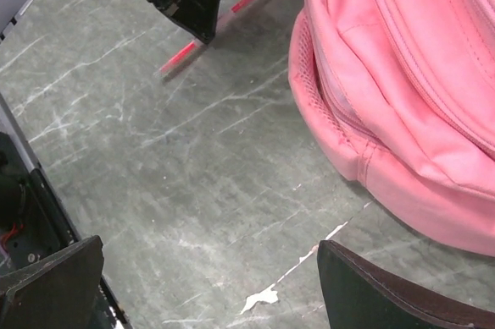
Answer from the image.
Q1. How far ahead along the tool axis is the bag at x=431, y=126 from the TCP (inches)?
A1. 3.1

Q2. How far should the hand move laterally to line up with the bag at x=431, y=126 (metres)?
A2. 0.120 to the right

